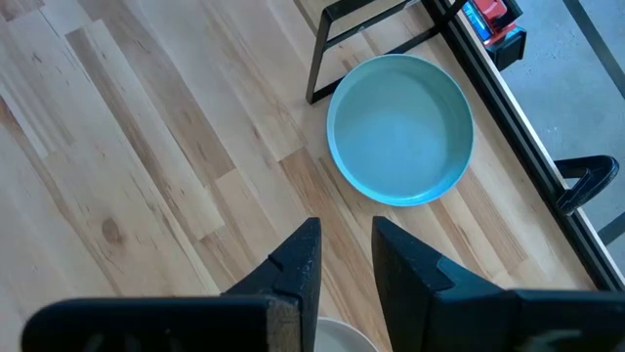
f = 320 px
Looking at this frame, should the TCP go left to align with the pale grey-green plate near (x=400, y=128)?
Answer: no
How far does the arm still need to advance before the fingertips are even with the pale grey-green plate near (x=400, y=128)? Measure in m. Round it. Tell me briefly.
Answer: Something like 0.30 m.
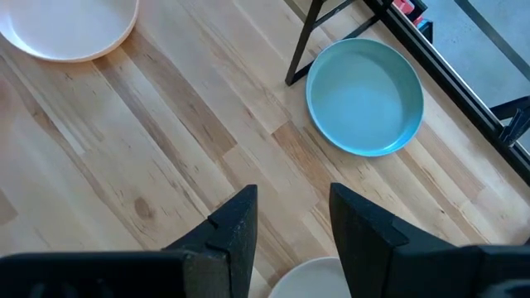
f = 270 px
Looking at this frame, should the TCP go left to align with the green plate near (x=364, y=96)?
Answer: no
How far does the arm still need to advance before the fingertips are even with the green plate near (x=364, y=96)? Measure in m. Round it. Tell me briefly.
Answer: Something like 0.33 m.
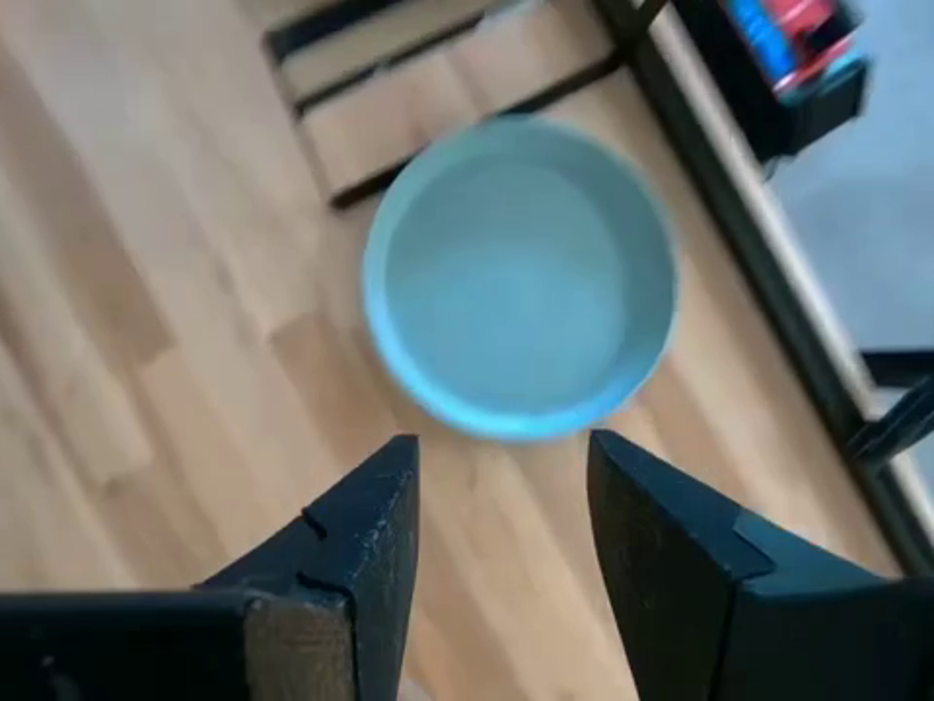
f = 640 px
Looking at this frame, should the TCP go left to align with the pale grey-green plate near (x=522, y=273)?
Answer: no
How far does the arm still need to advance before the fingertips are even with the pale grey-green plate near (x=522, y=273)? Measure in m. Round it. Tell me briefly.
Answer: Something like 0.28 m.
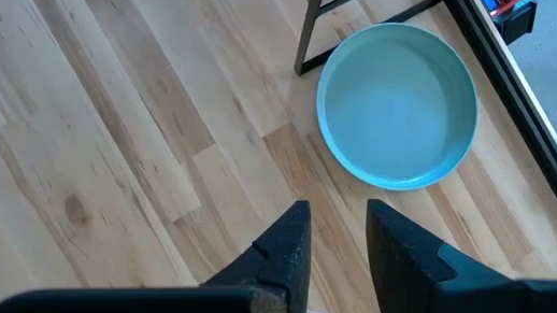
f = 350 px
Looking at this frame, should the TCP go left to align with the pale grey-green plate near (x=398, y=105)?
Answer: no
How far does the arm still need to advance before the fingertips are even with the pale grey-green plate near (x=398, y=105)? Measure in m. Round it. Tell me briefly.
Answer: Something like 0.30 m.
